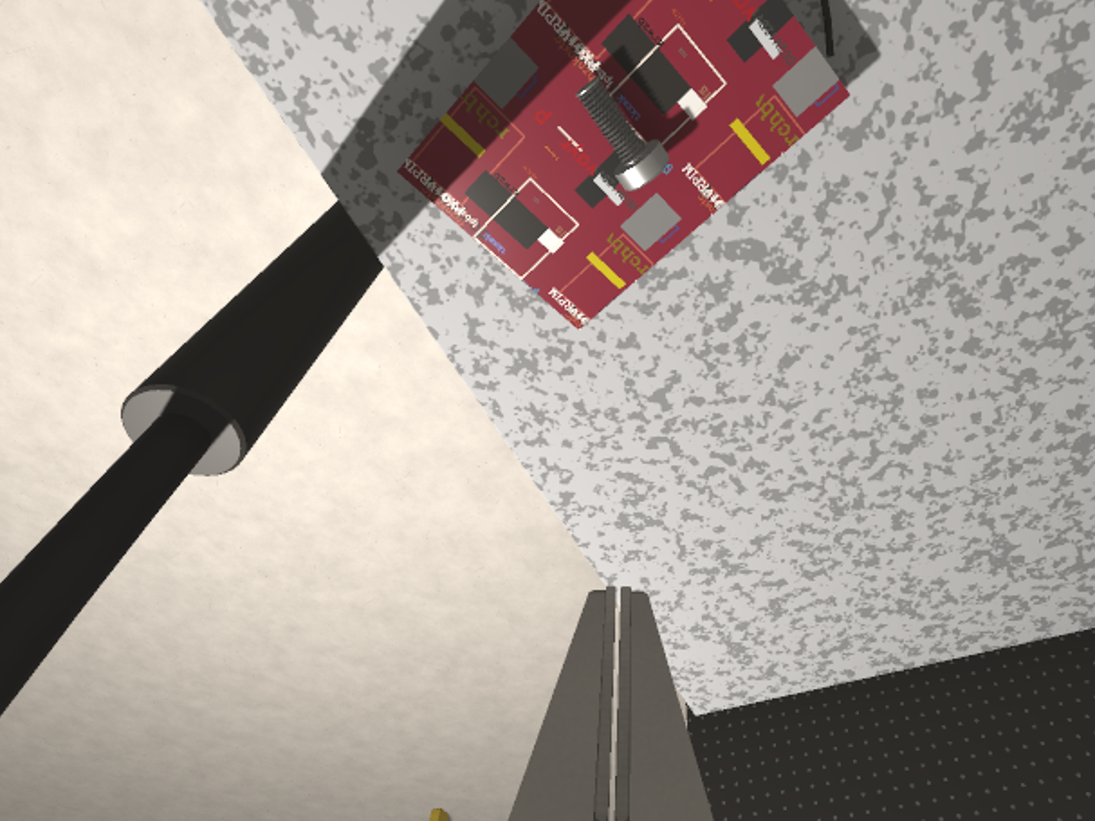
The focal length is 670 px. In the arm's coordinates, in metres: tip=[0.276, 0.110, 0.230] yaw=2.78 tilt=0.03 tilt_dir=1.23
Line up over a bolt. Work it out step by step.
Bolt: pixel (623, 138)
Going straight down, the gripper lands at: (631, 152)
Gap right in the picture ~ -0.005 m
Gap up in the picture ~ 0.007 m
Picture right, in the arm's axes = (cos(yaw), sin(yaw)) = (cos(2.78), sin(2.78)) = (-0.935, 0.354)
Picture up, in the arm's axes = (-sin(yaw), cos(yaw)) = (-0.354, -0.935)
Move = gap right * picture right + gap up * picture up = -0.005 * (-0.935, 0.354) + 0.007 * (-0.354, -0.935) = (0.002, -0.008) m
Goal = tip + move = (0.276, 0.110) + (0.002, -0.008) = (0.278, 0.102) m
Distance to move = sqrt(0.002**2 + (-0.008)**2) = 0.008 m
Already lined up (within 0.02 m)? 0.008 < 0.02, so yes
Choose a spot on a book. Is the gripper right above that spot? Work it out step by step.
Book: pixel (671, 83)
Going straight down, the gripper lands at: (631, 152)
Gap right in the picture ~ 0.021 m
Gap up in the picture ~ 0.030 m
Picture right, in the arm's axes = (cos(yaw), sin(yaw)) = (cos(2.78), sin(2.78)) = (-0.935, 0.354)
Picture up, in the arm's axes = (-sin(yaw), cos(yaw)) = (-0.354, -0.935)
Move = gap right * picture right + gap up * picture up = 0.021 * (-0.935, 0.354) + 0.030 * (-0.354, -0.935) = (-0.030, -0.021) m
Goal = tip + move = (0.276, 0.110) + (-0.030, -0.021) = (0.246, 0.089) m
Distance to move = sqrt((-0.030)**2 + (-0.021)**2) = 0.037 m
Lined up (within 0.02 m)? 0.037 >= 0.02, so no
